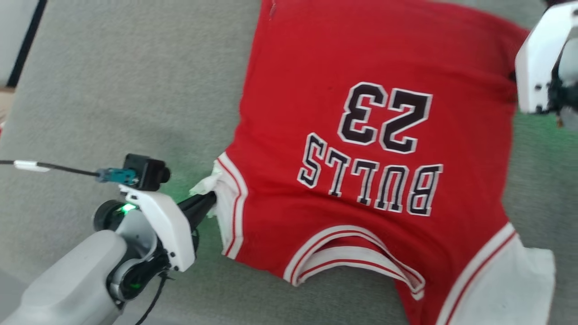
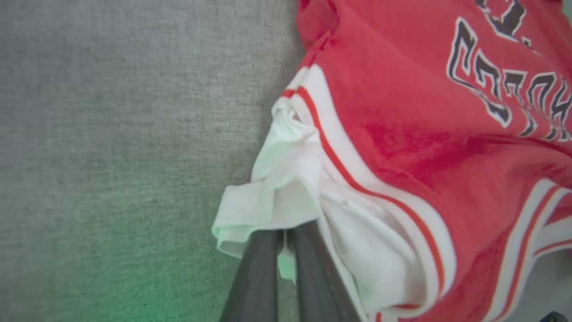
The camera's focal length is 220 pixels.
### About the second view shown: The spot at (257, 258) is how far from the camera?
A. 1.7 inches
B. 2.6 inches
B

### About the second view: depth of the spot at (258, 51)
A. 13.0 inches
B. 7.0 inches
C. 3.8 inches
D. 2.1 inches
C

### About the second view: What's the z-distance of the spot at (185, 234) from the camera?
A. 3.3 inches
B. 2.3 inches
A

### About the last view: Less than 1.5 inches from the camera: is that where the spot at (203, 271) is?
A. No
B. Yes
A

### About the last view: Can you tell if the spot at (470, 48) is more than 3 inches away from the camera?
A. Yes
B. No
A

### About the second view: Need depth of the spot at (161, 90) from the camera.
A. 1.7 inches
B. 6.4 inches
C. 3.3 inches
C

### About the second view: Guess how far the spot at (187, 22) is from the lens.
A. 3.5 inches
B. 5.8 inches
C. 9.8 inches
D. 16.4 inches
A

